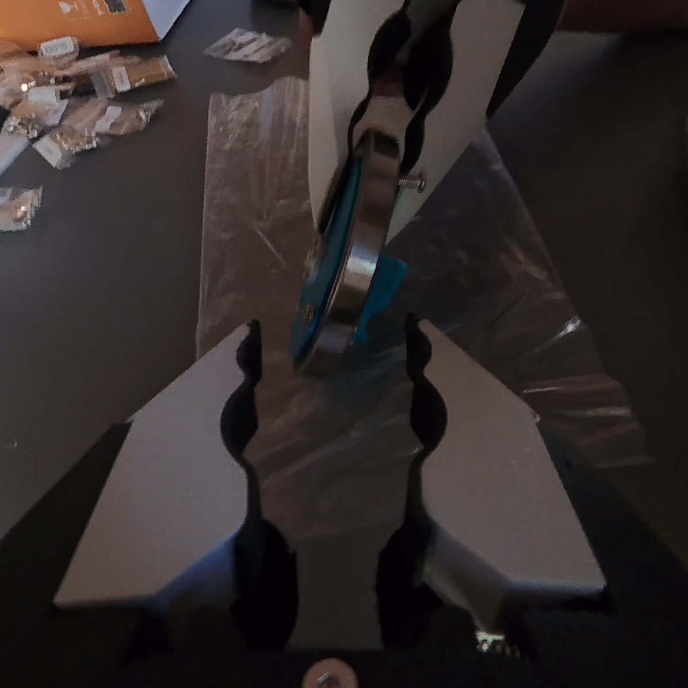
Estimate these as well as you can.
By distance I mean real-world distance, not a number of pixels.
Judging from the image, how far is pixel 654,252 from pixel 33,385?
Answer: about 12.1 inches
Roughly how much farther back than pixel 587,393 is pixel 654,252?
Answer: about 1.4 inches
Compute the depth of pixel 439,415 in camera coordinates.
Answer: about 3.9 inches
